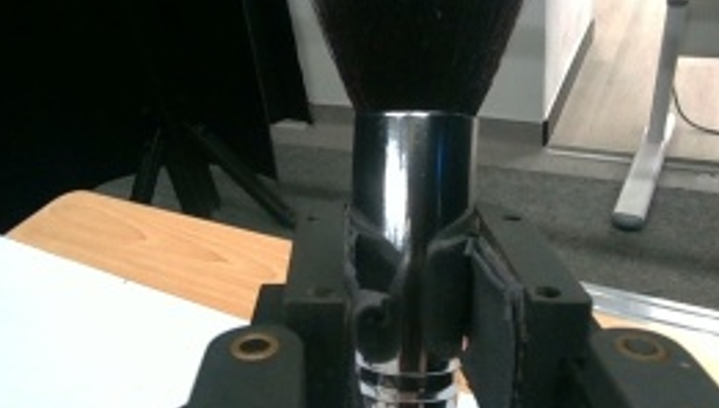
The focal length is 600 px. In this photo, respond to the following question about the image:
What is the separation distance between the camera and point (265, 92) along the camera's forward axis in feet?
4.494

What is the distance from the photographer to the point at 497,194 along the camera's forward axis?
58.59 inches

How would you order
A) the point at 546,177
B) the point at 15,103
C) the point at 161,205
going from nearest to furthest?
the point at 15,103 → the point at 546,177 → the point at 161,205

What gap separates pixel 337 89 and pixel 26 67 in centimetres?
89.9

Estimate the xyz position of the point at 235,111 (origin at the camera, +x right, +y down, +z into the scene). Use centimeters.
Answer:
(-29.0, -21.5, 140.7)

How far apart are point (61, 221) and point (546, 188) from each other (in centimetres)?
118.4

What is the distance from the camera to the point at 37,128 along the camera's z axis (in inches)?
45.94

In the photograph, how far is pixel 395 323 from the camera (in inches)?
3.28

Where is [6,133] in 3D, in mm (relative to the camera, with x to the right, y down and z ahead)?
(-660, -131, 1109)

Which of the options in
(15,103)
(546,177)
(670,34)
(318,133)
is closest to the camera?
(15,103)

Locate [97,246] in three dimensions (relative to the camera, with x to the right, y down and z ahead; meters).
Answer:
(-0.224, 0.037, 0.507)

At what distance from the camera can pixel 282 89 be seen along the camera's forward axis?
5.894ft

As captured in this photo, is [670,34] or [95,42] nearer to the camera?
[95,42]

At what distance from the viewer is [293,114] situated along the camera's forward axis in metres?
1.864

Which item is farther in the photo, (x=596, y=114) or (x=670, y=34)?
(x=596, y=114)

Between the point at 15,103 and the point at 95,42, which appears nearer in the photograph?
the point at 15,103

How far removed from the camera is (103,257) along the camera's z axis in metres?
0.491

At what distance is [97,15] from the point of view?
1243 mm

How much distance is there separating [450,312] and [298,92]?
1.780 metres

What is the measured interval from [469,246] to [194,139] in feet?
4.770

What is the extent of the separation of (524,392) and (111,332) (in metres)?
0.375

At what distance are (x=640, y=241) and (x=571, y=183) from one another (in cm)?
24.9

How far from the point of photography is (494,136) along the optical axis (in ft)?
5.529
